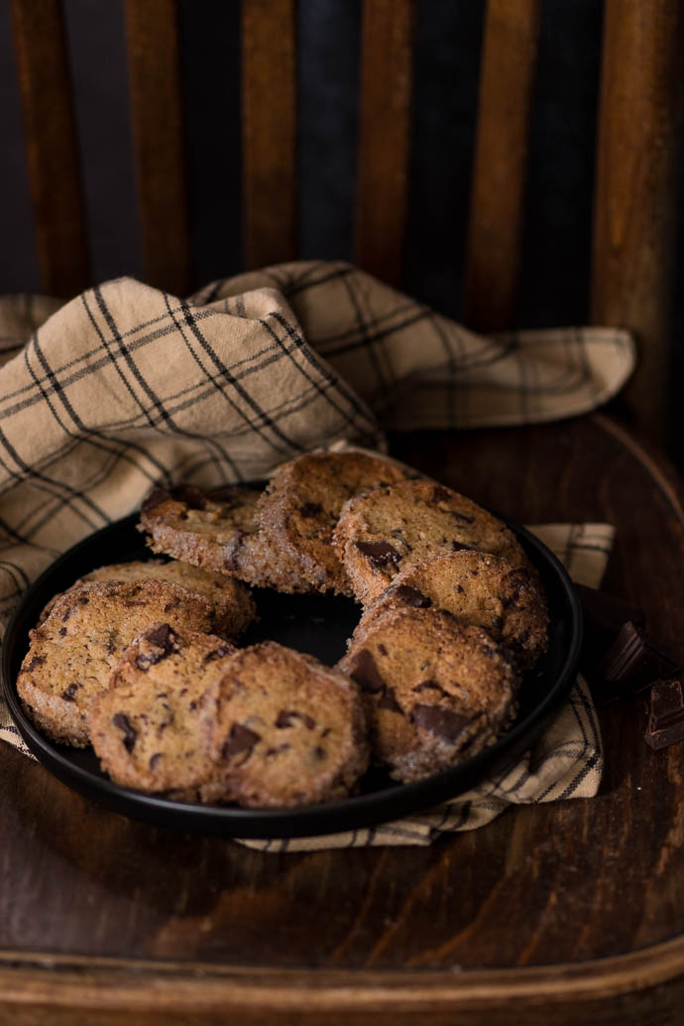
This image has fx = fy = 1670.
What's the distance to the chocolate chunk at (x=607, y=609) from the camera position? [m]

0.599

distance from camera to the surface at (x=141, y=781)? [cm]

51.4

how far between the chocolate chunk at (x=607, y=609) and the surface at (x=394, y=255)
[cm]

23.9

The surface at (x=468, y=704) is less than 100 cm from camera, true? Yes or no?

Yes.

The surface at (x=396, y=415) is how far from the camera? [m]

0.747

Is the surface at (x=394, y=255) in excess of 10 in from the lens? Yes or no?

Yes.

